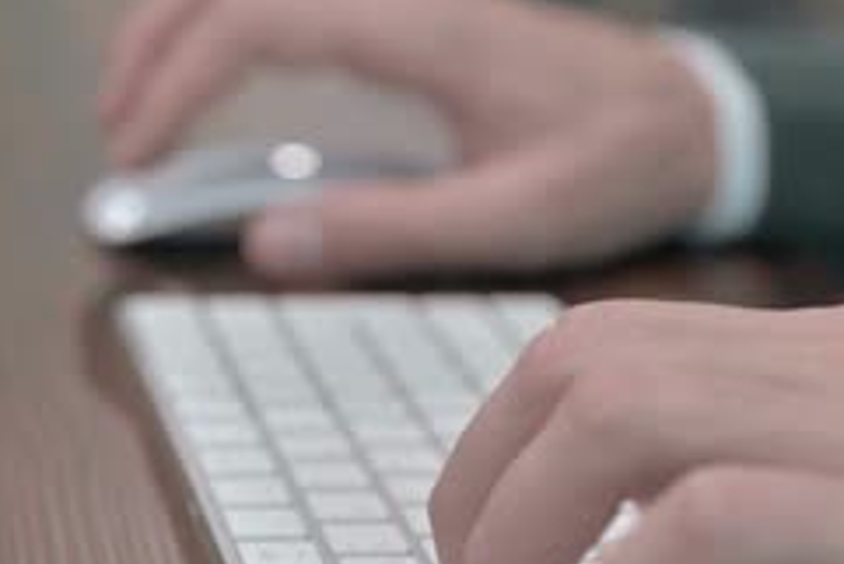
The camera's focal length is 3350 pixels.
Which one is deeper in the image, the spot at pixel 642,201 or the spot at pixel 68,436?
spot at pixel 642,201

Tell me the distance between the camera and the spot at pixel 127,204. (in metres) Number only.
0.94

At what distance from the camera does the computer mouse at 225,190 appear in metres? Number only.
0.95

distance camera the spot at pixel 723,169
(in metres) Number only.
0.96

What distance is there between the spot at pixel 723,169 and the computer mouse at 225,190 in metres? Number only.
0.14

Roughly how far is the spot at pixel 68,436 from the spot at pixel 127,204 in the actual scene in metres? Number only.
0.14

